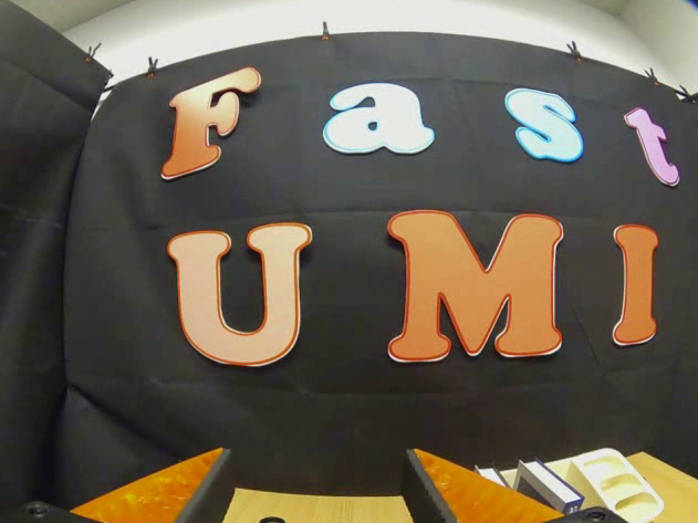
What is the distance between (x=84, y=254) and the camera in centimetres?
70.6

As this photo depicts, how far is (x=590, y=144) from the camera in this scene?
69.7 cm

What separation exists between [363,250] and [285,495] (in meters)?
0.697

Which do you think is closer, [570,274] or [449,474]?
[449,474]

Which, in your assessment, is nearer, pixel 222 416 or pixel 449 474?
pixel 449 474

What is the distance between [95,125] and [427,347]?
1.109m

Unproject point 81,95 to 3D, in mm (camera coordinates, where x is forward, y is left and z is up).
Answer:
(752, 800, 633)

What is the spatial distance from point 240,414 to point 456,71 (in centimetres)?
105.3

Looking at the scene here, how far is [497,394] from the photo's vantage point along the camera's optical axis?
66.0cm

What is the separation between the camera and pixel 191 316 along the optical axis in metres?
0.681

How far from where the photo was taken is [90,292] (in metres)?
0.694

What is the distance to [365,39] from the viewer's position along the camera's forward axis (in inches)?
30.21

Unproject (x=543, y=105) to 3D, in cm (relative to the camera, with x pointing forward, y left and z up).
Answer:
(71.5, -49.4, 45.9)

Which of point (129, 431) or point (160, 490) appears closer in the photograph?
point (160, 490)

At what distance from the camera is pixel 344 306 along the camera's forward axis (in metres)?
0.689

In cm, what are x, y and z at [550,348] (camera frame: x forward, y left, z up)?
(65.0, -43.7, -19.6)

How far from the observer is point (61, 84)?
67.0 cm

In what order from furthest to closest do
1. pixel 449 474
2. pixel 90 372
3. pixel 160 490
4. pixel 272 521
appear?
pixel 90 372 → pixel 272 521 → pixel 449 474 → pixel 160 490

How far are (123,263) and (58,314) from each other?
261mm

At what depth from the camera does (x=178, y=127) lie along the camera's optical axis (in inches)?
29.16

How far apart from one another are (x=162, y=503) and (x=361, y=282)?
0.624 metres

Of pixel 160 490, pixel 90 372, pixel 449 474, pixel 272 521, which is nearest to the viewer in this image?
pixel 160 490

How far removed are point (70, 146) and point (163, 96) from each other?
0.326 metres
